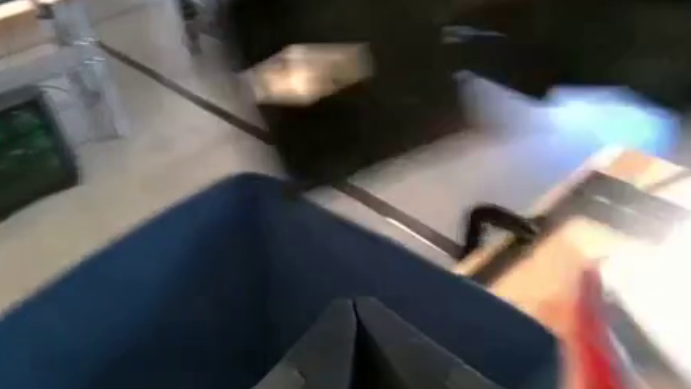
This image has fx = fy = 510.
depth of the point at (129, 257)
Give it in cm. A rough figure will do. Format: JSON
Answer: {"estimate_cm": 36}
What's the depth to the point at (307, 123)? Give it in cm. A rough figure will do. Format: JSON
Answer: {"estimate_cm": 14}
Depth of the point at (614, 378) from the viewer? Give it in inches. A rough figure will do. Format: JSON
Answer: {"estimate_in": 19}
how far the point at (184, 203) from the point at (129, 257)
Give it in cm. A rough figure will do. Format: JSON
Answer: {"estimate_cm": 6}
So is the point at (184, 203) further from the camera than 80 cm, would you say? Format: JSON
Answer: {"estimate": false}
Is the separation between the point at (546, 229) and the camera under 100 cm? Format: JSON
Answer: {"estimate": true}
